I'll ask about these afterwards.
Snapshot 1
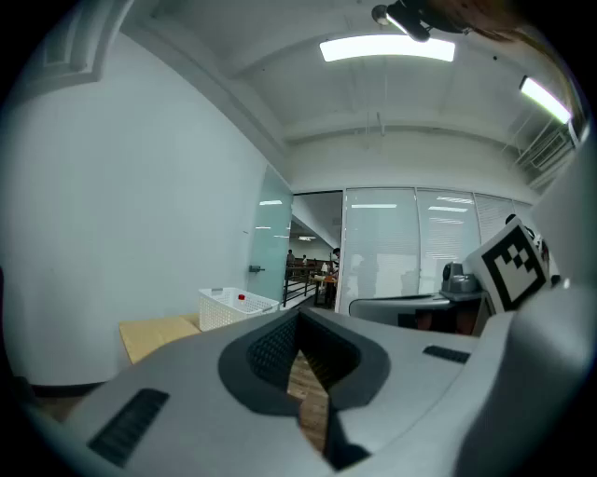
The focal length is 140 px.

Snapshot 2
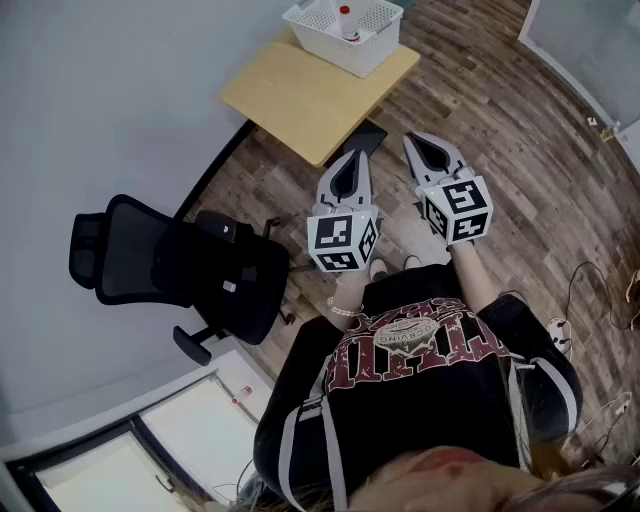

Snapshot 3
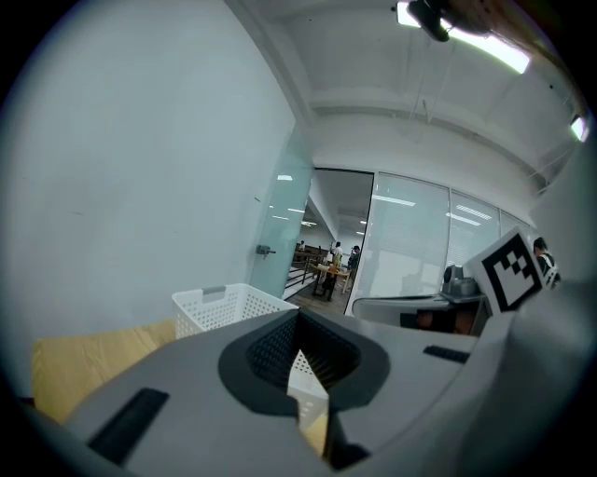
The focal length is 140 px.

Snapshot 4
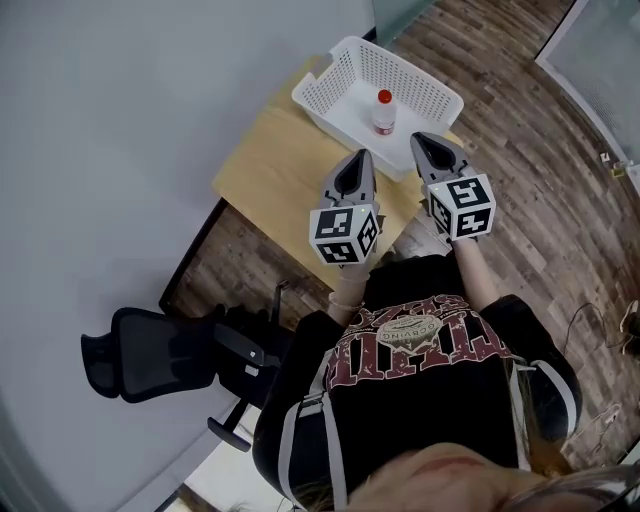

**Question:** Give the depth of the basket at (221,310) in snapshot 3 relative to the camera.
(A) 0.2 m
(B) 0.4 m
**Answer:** B

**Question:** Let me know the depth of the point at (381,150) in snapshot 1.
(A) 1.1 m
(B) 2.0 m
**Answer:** B

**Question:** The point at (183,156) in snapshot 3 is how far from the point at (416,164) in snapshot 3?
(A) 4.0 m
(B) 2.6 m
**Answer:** B

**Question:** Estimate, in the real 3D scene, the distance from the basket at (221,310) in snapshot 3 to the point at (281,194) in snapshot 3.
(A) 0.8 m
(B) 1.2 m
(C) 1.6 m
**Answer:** B

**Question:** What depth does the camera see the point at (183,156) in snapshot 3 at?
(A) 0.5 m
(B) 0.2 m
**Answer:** A

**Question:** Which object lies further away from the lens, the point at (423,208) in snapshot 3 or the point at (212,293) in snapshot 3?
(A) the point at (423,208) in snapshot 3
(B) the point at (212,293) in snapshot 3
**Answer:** A

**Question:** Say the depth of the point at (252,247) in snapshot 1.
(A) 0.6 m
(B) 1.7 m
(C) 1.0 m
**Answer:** B

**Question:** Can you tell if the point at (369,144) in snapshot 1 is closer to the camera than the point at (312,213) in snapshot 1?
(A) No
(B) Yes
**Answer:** B

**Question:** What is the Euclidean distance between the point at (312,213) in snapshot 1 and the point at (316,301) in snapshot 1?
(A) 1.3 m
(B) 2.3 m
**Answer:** B

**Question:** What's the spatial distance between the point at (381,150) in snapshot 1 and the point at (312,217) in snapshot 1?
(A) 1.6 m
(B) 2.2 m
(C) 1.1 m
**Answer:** B

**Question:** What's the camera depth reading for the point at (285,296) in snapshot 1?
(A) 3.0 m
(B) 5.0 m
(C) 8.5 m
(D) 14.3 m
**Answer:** A

